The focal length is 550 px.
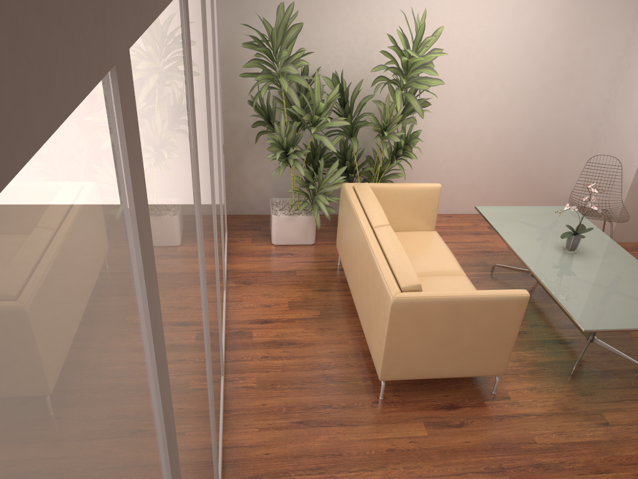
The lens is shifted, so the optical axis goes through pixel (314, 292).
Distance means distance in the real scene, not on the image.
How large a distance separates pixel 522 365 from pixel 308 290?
1.79 metres

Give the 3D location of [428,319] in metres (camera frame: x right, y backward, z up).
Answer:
(0.68, -3.29, -0.16)

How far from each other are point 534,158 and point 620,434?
11.2ft

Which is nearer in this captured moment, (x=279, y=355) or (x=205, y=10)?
(x=205, y=10)

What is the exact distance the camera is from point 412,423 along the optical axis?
3.45 m

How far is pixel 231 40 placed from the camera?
4.93 meters

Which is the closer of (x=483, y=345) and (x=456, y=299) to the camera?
(x=456, y=299)

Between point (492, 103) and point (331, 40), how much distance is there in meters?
1.76

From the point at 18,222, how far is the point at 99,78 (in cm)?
25

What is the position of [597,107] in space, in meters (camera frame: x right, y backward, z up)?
(2.92, -5.69, 1.92)

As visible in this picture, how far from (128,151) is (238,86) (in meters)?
4.83

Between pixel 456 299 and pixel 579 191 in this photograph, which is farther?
pixel 579 191

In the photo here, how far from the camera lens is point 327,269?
500 cm

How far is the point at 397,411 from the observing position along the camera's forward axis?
3525 mm

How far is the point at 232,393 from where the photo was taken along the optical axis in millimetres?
3590

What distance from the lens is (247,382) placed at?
369 centimetres

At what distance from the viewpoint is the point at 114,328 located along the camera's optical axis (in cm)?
61

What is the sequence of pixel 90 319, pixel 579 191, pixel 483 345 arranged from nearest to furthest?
pixel 90 319
pixel 483 345
pixel 579 191

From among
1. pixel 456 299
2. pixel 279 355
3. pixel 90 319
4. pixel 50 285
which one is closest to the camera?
pixel 50 285

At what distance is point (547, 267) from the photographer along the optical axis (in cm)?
407

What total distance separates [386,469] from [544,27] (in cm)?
443

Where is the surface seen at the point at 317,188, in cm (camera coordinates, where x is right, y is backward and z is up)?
(2, -504, 95)

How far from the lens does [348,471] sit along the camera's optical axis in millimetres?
3112
